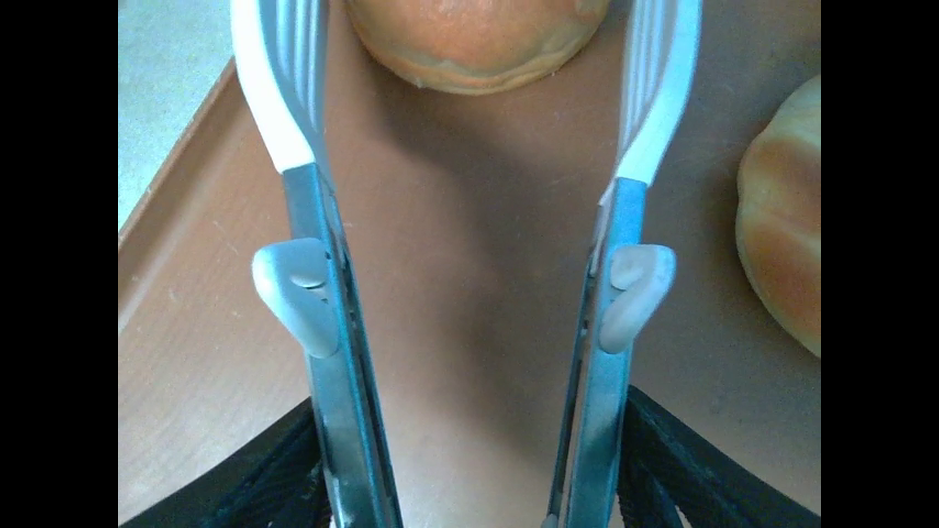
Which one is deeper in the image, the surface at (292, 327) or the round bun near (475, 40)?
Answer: round bun near (475, 40)
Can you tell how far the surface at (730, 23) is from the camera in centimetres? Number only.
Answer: 15.2
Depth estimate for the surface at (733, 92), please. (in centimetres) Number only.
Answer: 15.0
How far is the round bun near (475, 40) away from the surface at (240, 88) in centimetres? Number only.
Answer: 8.5
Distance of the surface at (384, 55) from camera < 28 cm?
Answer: Yep
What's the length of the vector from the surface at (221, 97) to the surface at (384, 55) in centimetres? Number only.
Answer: 5.9
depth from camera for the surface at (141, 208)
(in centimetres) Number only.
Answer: 13.9
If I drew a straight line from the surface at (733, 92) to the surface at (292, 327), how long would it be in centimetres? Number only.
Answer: 16.2
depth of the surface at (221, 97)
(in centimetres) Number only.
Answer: 14.4
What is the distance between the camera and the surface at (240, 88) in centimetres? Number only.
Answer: 14.7
